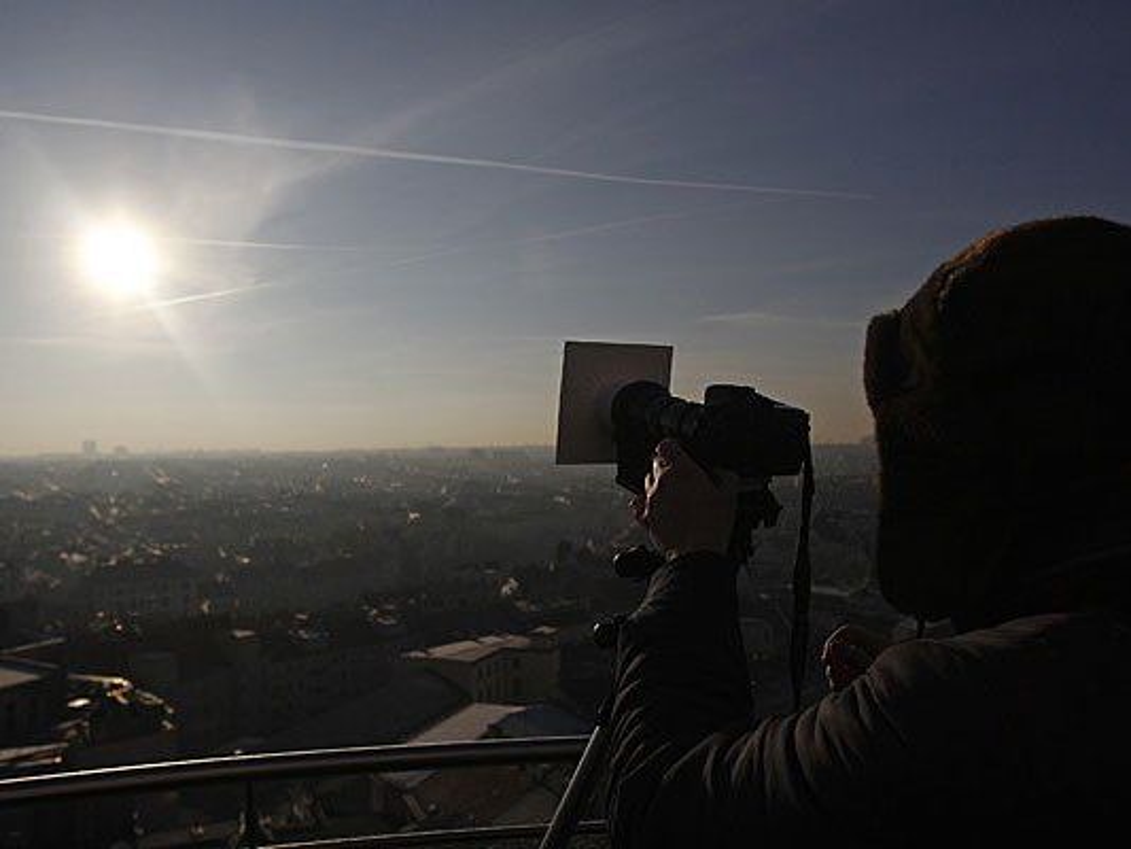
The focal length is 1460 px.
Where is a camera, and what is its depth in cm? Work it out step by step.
Position in the image: (707, 431)
Opposite edges: (612, 423), (807, 440)
Apparent size = sqrt((807 - 612)**2 + (440 - 423)**2) = 196 px
Physical size ~ 19.0 cm
Distance from the camera = focal length * physical size / apparent size = 1460 * 19.0 / 196 = 141.5 cm
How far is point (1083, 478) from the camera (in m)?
1.330
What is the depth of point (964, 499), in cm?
134.3
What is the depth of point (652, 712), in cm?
135.5
